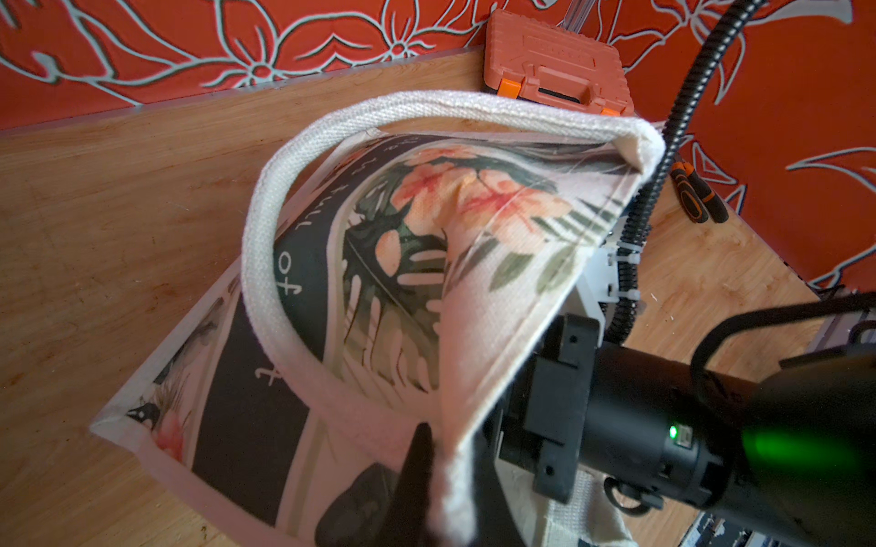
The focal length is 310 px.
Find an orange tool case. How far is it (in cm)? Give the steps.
Pixel: (549, 65)
Edge pixels: (485, 49), (625, 77)
Size in the image = √((625 − 485)² + (77 − 49)²) = 143 px
Physical size ≈ 26.6 cm
Distance from the camera = focal length × physical size ÷ size in the image = 310 × 26.6 ÷ 143 = 57.7 cm
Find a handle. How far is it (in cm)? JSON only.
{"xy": [691, 206], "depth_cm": 52.9}
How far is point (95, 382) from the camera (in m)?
0.26
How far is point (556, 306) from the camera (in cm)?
9.4
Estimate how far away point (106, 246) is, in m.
0.31
